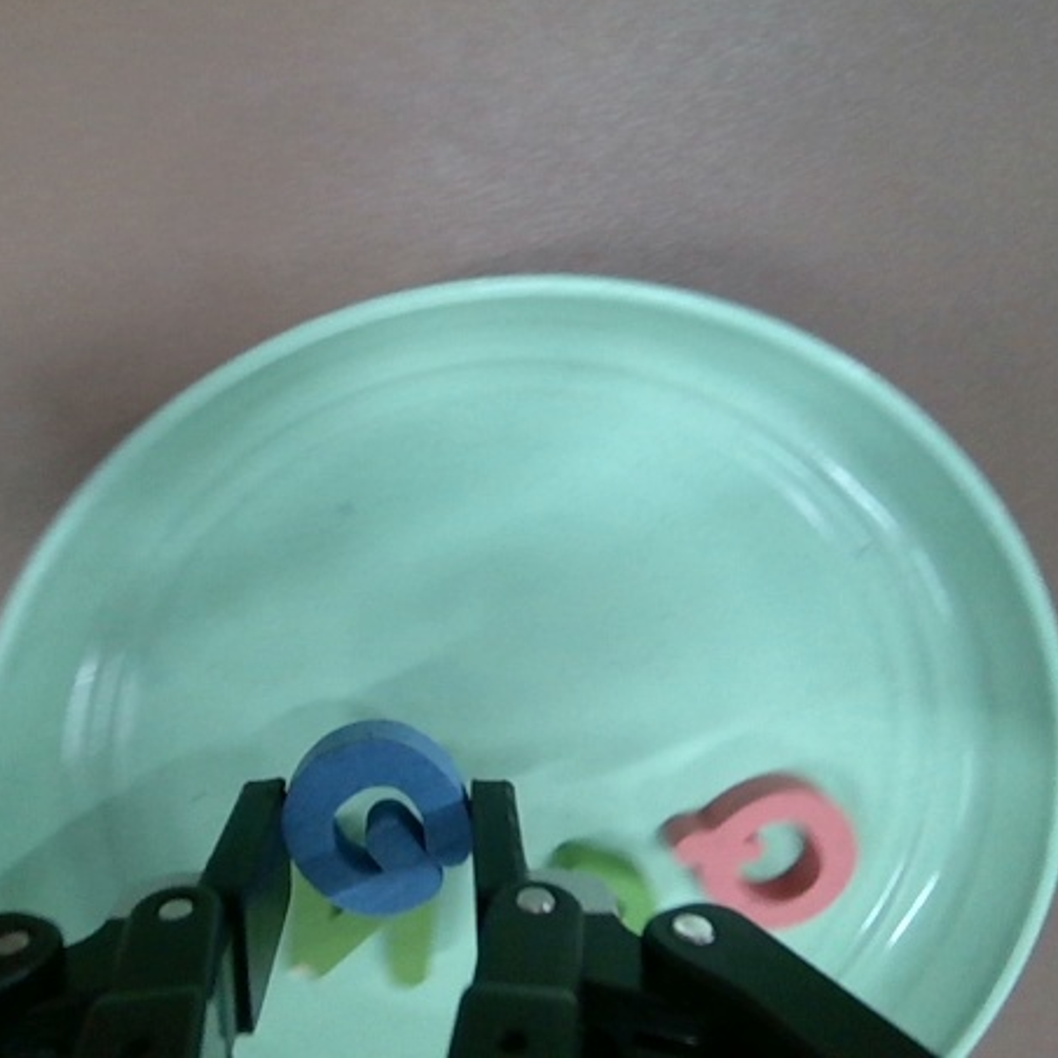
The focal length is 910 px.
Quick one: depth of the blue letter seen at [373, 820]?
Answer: 151 millimeters
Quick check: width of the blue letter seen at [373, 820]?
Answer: 31 millimeters
